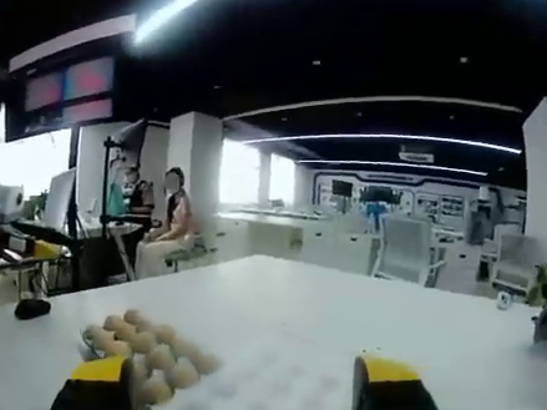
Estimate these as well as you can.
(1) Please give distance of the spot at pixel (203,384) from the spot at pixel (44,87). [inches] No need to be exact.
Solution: Best guess: 38 inches.
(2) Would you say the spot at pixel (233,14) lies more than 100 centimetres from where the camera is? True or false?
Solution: true
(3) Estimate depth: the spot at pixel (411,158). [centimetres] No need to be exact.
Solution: About 539 centimetres from the camera.
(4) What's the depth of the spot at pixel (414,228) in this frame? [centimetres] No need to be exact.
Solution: Somewhere near 175 centimetres.
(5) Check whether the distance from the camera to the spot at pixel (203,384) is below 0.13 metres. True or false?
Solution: false
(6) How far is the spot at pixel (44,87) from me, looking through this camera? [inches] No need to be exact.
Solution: Looks like 22 inches.
